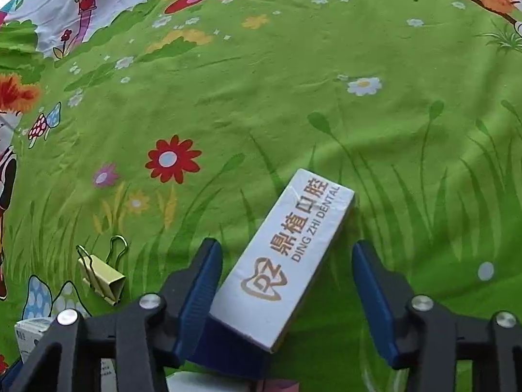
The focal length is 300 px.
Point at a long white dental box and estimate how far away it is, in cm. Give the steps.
Position in the image: (286, 260)
Opposite edges: (251, 238), (315, 274)
Size in the image = √((315 - 251)² + (274 - 238)²) = 73 px
Actual size ≈ 3.0 cm
Distance from the camera = focal length × actual size / size in the image = 300 × 3.0 / 73 = 12.3 cm
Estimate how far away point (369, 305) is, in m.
0.091
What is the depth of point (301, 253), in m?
0.116
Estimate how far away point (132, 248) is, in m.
0.160
